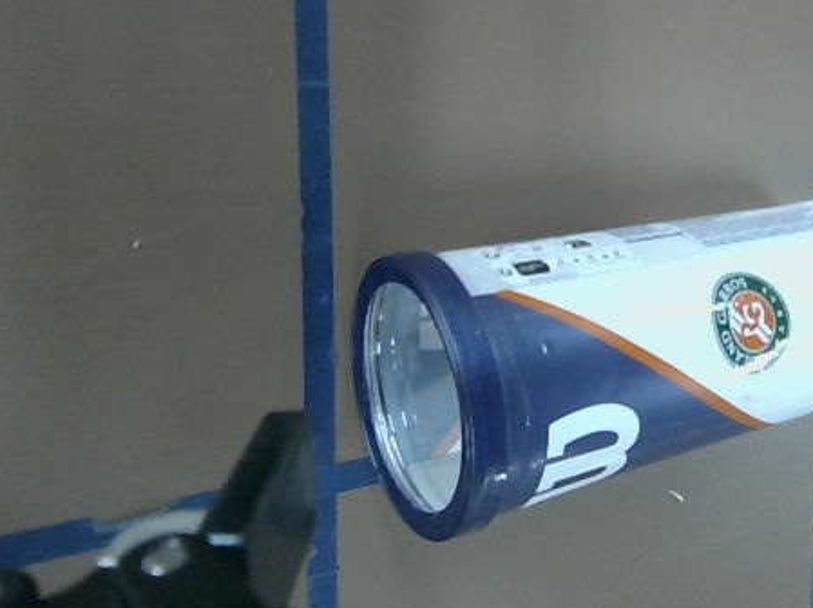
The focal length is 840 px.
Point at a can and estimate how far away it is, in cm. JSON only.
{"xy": [527, 371], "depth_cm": 20.8}
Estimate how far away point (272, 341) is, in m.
0.254
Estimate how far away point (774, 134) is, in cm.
35.4
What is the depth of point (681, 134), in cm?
32.7
